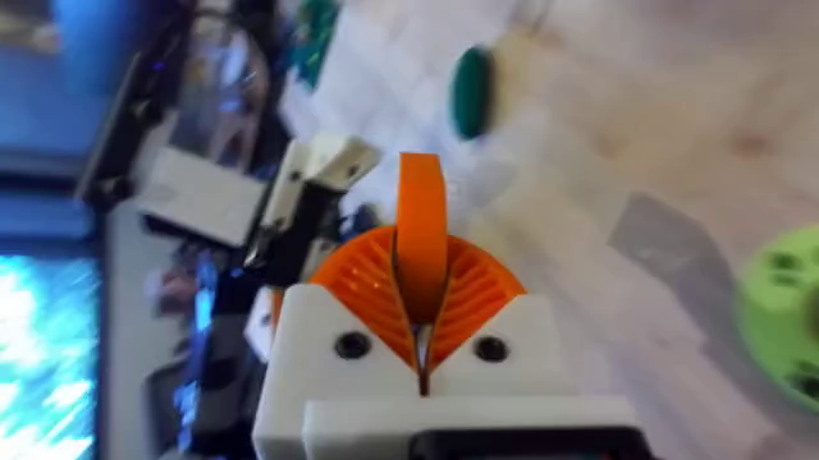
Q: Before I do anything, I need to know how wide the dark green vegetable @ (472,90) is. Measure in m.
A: ~0.044 m
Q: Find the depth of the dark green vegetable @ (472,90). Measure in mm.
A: ~434 mm
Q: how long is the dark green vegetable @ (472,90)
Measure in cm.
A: ~8.8 cm
